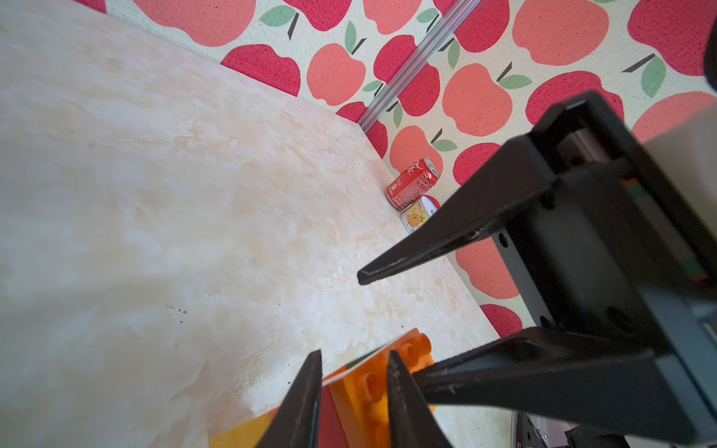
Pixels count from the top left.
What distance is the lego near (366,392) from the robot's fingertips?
1.1 cm.
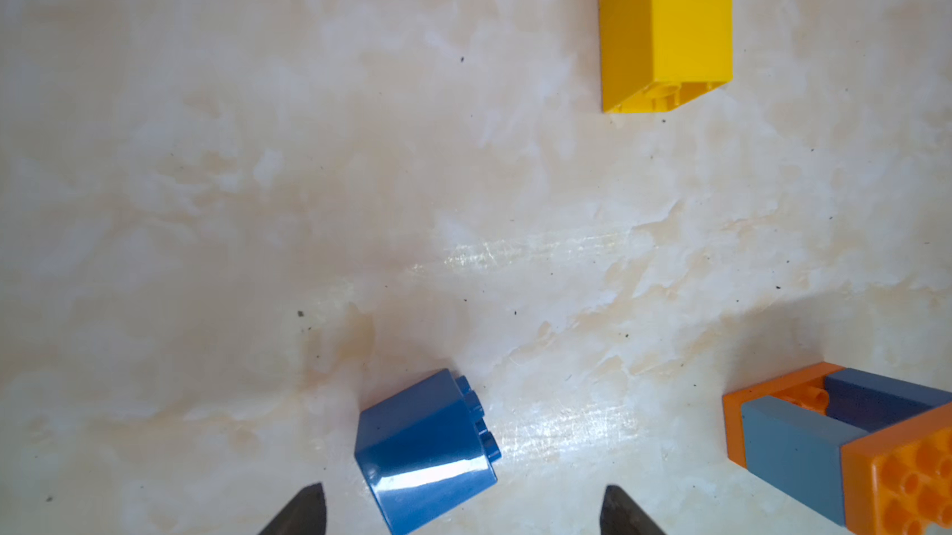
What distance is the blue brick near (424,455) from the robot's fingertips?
2.8 cm.
